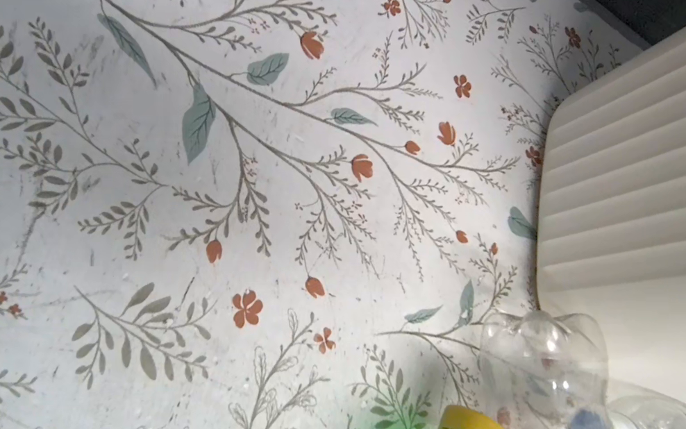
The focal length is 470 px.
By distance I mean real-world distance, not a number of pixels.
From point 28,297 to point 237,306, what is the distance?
0.090 meters

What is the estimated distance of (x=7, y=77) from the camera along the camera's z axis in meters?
0.190

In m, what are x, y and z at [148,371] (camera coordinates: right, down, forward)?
(-0.086, 0.065, 0.197)

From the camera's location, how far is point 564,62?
1.324 ft

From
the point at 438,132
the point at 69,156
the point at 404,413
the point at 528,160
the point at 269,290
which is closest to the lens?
the point at 69,156

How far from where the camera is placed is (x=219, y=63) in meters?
0.245

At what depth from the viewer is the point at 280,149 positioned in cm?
25.3

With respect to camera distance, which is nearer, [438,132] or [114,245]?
[114,245]

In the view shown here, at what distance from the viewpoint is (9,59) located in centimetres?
19.2

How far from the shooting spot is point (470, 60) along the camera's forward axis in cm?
34.7

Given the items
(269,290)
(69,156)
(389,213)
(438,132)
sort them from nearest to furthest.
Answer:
(69,156)
(269,290)
(389,213)
(438,132)

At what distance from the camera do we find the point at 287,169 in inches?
9.96

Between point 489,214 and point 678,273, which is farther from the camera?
point 489,214

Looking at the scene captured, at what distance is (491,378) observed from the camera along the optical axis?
0.292 m

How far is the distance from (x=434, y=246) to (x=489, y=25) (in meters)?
0.175

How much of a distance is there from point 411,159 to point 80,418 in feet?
0.725

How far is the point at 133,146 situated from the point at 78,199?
1.36 inches

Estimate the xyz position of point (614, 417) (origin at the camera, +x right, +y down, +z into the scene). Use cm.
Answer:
(15.1, 10.8, 28.3)

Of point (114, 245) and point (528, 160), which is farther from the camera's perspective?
point (528, 160)

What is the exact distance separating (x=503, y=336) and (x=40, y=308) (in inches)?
9.62

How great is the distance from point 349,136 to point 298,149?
3.6 centimetres

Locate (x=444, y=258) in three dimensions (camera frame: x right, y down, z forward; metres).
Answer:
(0.060, 0.026, 0.297)

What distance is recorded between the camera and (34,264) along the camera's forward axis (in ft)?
0.596
